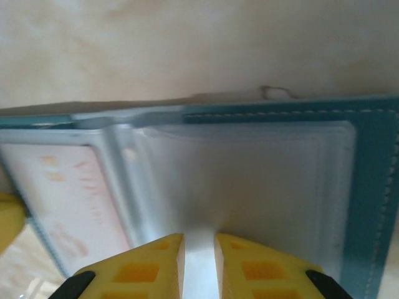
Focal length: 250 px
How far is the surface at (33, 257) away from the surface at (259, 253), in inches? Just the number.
6
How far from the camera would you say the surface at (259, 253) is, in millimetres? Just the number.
73
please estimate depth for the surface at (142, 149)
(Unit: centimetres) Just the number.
9
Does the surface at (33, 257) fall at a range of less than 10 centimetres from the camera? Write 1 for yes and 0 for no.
0
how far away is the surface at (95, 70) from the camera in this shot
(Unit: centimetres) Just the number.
8
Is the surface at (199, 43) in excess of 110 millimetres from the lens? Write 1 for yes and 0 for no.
0
